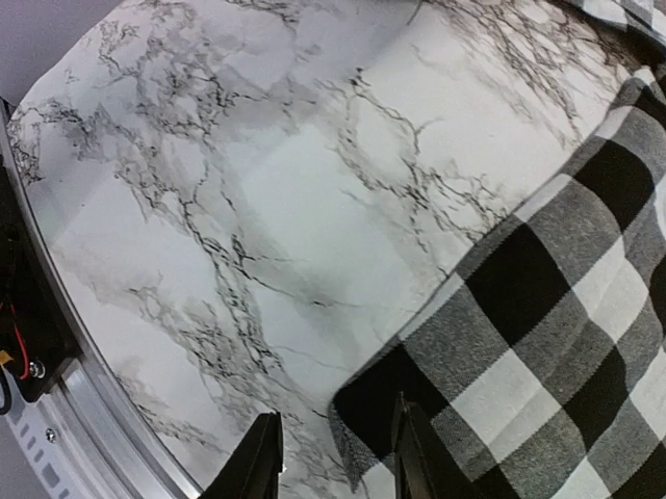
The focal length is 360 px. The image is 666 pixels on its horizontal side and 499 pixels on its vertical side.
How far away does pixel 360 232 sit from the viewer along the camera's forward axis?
17.2 centimetres

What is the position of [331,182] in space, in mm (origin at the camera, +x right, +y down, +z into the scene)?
(4, -32, 179)

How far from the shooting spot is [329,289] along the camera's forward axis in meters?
0.17

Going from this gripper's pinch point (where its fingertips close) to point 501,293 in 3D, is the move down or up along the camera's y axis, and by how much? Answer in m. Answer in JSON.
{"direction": "up", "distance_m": 0.031}

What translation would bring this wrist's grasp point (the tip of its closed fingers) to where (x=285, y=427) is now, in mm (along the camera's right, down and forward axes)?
(-20, 35, 62)

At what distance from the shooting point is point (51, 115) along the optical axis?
22.6 cm

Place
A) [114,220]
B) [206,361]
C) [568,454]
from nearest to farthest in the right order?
[568,454], [206,361], [114,220]

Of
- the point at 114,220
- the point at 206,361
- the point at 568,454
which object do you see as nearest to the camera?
the point at 568,454

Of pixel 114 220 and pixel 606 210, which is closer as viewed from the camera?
pixel 606 210

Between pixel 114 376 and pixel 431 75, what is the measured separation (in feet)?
0.83

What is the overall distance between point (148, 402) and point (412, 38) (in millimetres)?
263

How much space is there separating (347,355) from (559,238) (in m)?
0.11

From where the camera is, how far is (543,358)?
0.14m

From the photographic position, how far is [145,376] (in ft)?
0.56

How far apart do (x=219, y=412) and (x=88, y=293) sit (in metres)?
0.11

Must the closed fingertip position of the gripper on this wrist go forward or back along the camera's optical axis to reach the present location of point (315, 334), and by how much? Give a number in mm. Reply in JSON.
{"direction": "forward", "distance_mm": 71}

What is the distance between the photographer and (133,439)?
0.16 meters

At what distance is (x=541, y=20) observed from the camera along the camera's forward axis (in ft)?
0.61

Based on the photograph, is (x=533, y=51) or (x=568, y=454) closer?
(x=568, y=454)

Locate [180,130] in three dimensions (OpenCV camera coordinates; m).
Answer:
(-0.088, -0.071, 0.199)

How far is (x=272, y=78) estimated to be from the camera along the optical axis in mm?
199

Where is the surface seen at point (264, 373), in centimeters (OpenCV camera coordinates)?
(-2.9, 6.1, 16.3)

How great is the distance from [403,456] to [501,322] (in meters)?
0.09

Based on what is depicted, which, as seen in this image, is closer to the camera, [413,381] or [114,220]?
[413,381]

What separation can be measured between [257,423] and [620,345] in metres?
0.16

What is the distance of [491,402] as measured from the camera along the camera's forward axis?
0.14 meters

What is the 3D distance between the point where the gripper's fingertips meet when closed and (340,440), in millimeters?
65
